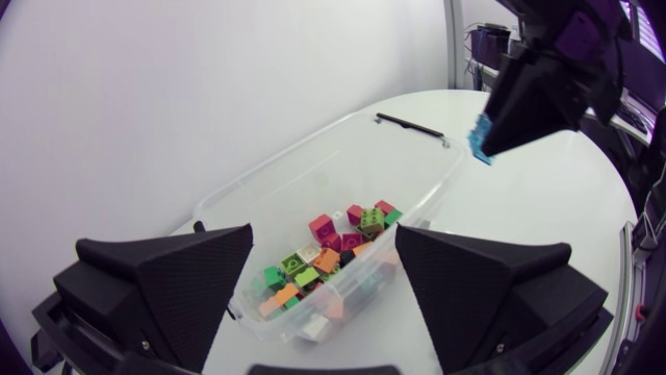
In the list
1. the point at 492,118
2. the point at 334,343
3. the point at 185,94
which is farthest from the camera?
the point at 185,94

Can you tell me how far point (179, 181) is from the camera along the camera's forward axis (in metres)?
0.473

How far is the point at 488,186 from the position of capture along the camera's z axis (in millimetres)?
395

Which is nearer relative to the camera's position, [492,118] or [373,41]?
[492,118]

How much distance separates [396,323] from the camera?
253 millimetres

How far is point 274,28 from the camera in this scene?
50.2cm

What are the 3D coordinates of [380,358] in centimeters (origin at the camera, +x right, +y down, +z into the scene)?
(7.1, 23.5, 21.8)

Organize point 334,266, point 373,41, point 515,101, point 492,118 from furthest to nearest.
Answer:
point 373,41 > point 334,266 > point 492,118 > point 515,101

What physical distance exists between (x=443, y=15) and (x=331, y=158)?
4.337ft

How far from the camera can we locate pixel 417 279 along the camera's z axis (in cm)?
8.2

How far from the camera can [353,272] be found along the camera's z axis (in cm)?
15.5

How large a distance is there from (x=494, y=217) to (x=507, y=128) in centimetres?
30.7

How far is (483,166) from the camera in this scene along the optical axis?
44.5 cm

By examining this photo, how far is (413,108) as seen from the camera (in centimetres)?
72.1

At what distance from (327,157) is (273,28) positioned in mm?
387

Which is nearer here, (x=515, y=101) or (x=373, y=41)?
(x=515, y=101)

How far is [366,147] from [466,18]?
1.774 m

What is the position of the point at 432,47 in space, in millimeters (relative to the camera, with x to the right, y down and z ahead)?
(575, -645, 1029)

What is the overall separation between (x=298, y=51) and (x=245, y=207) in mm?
464

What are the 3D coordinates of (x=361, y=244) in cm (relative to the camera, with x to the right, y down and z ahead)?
(5.9, 11.4, 34.7)

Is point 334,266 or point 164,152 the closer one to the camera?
point 334,266

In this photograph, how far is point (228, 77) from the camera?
1.562 feet

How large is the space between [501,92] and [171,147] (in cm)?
56.1
